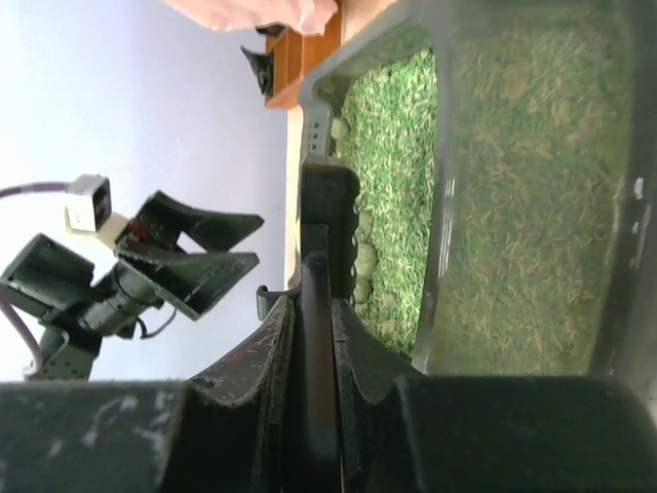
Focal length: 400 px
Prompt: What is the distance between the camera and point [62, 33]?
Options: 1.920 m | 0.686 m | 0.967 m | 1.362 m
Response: 0.686 m

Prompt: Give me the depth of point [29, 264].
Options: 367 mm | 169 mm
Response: 367 mm

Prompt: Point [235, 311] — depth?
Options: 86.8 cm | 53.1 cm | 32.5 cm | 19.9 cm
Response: 86.8 cm

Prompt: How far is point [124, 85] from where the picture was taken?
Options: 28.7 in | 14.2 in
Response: 28.7 in

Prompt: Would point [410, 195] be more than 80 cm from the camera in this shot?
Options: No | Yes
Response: No

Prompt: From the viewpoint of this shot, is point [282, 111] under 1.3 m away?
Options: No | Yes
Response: Yes

